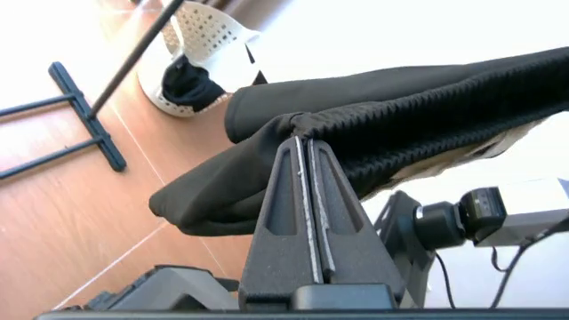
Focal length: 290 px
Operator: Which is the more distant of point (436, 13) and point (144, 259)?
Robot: Looks like point (436, 13).
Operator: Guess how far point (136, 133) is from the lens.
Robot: It's about 44.7 inches away.
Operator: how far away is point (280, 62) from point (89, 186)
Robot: My estimate is 43.1 inches.
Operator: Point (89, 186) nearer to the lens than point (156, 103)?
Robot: Yes.
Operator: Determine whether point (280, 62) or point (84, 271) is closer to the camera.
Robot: Point (84, 271), by the look of it.
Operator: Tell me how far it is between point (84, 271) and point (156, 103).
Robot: I'd say 26.4 inches.
